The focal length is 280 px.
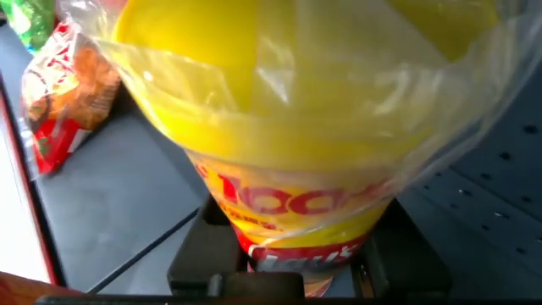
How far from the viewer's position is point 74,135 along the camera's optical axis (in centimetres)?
33.3

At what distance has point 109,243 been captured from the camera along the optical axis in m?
0.262

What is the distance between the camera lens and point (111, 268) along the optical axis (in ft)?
0.811

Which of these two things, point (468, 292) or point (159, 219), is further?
point (159, 219)

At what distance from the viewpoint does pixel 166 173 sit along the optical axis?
0.994 ft

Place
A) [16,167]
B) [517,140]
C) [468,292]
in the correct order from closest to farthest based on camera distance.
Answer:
[517,140] → [468,292] → [16,167]

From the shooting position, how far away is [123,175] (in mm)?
308

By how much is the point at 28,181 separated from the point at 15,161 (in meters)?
0.048

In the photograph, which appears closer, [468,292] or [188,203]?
[468,292]

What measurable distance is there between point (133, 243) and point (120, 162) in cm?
10.6

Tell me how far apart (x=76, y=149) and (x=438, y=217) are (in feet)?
1.301

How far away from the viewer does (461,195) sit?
217mm

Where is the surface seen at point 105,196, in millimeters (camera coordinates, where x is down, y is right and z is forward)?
(46, -173, 294)

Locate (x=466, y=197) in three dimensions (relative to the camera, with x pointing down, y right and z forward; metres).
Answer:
(0.034, 0.150, 0.214)

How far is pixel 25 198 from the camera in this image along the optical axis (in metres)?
0.307

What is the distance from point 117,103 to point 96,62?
0.090m

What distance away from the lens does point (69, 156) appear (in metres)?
0.335

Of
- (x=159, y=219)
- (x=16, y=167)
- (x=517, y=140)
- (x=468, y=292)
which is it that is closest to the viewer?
(x=517, y=140)

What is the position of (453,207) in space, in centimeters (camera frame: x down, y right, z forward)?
(4.4, 14.9, 22.8)

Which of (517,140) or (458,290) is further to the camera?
(458,290)

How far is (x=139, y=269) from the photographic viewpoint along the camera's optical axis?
24.4 centimetres

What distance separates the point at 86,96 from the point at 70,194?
0.363 ft

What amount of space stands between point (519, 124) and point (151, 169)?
31.3cm
